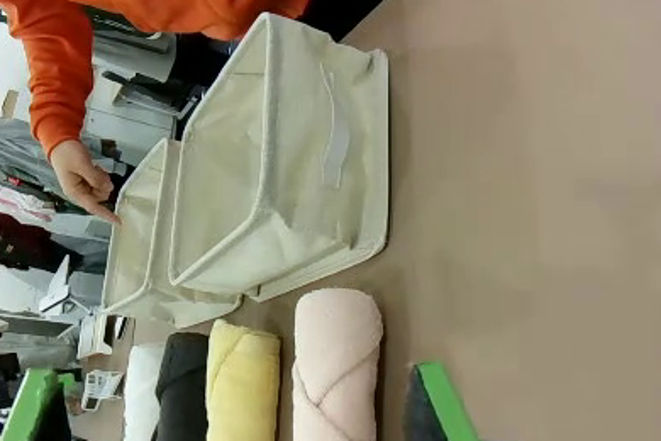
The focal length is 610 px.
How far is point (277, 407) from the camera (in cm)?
65.1
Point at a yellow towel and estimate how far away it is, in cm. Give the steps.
Location: (244, 357)
Edges: (209, 422), (275, 428)
Span in the image = sqrt((275 - 209)^2 + (428 - 422)^2) = 66 px
Physical span: about 7.0 cm
Depth = focal length * physical span / span in the image = 610 * 7.0 / 66 = 64.7 cm
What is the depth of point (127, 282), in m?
1.013
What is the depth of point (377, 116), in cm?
57.1
